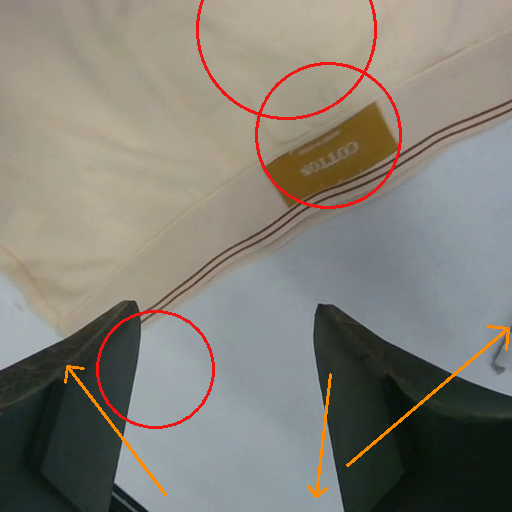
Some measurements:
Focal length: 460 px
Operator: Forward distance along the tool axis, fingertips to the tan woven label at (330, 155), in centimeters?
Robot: 9 centimetres from the fingertips.
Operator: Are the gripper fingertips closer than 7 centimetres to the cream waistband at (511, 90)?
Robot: no
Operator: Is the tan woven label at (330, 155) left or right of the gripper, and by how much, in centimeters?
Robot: For the tan woven label at (330, 155): 5 centimetres right.
